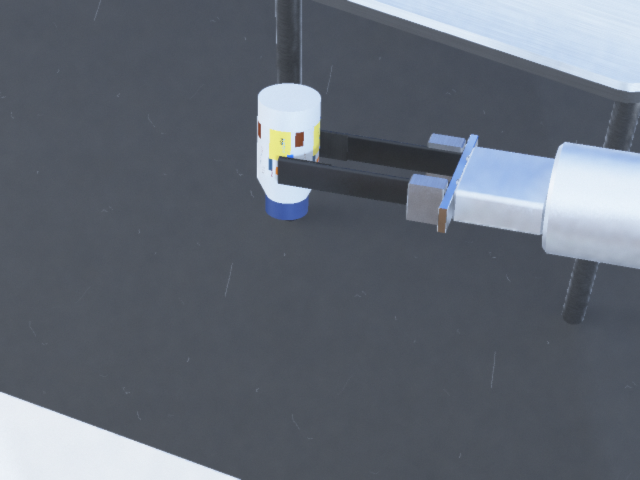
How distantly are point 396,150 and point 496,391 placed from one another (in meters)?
0.886

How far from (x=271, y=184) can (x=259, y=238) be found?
0.968m

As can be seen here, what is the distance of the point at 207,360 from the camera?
6.564ft

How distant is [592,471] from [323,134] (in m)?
0.900

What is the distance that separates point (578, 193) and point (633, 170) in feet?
0.126

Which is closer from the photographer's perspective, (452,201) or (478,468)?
(452,201)

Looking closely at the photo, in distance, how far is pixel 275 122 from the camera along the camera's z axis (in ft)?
3.635

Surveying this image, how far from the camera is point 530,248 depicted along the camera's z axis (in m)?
2.096

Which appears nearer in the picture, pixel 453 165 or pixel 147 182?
pixel 453 165

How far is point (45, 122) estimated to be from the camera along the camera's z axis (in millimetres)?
2200

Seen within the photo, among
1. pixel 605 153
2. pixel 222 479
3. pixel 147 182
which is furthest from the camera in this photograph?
pixel 147 182

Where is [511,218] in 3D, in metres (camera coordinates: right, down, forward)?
(0.124, -0.014, 1.081)

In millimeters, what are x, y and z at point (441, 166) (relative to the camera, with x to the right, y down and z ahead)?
(83, -50, 1140)

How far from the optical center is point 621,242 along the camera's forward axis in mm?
1064

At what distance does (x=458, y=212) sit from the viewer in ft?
3.574

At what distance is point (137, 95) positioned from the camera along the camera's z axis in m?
2.227

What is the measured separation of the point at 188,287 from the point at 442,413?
353mm

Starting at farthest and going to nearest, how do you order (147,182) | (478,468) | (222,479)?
(147,182)
(478,468)
(222,479)

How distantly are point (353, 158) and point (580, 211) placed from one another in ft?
0.573

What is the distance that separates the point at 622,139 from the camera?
67.90 inches

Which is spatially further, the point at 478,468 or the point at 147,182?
the point at 147,182

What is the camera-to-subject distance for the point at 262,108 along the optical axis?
1111 millimetres

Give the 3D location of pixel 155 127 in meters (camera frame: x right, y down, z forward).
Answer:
(-0.217, -0.149, 2.197)
